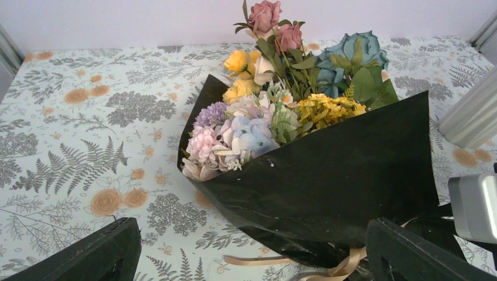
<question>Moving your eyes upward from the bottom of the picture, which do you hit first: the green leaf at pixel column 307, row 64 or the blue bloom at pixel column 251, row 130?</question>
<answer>the blue bloom</answer>
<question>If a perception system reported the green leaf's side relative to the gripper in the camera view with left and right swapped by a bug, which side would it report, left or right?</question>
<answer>left</answer>
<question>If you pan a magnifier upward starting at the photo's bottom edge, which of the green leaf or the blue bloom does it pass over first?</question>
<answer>the blue bloom</answer>
